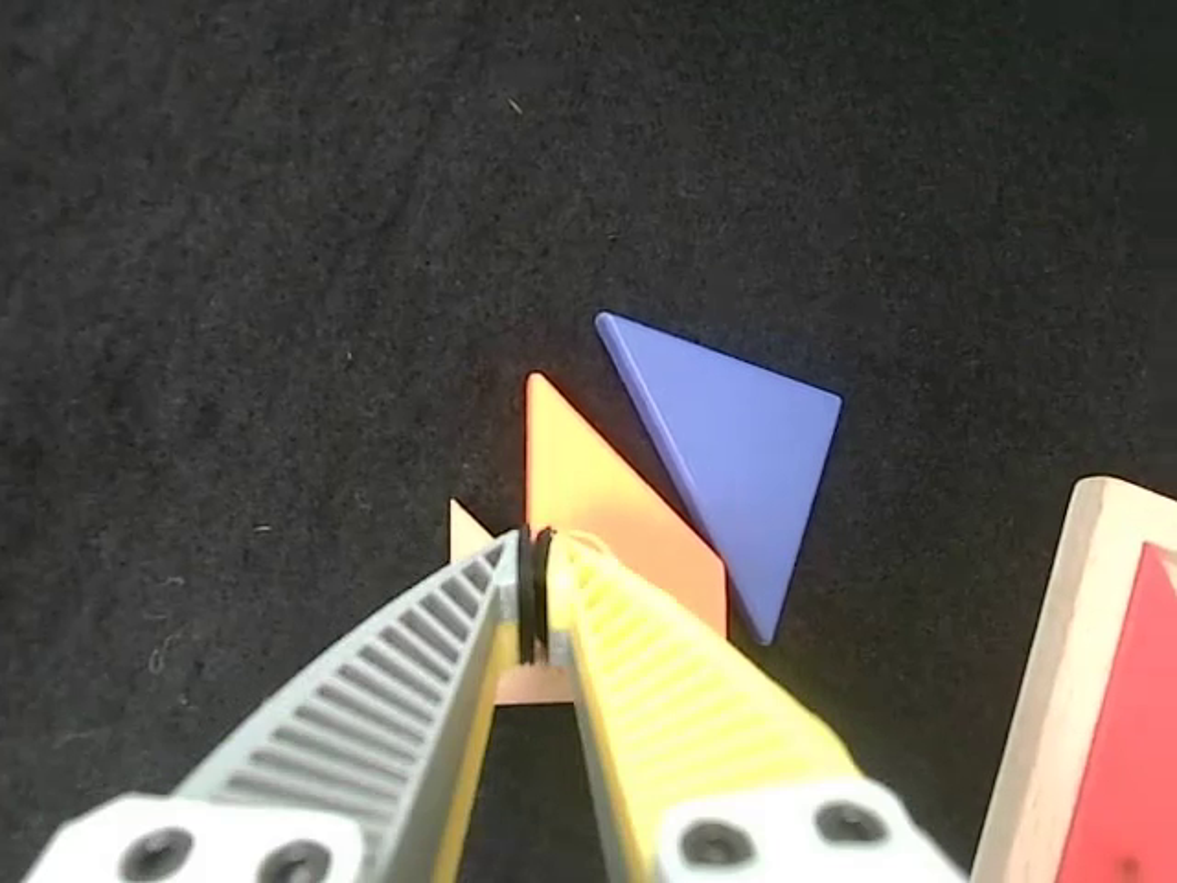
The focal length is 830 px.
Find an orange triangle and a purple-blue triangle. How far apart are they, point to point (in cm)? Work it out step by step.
Orange triangle: at (582, 488), depth ≈ 14.7 cm
Purple-blue triangle: at (742, 433), depth ≈ 15.1 cm
Difference across the image ≈ 3.1 cm
Depth difference = 15.1 − 14.7 = 0.4 cm
Total distance = √(difference across the image² + depth difference²) = √(3.1² + 0.4²) = 3.1 cm
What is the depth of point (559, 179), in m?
0.161
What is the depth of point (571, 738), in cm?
14.9
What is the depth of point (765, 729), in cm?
8.6
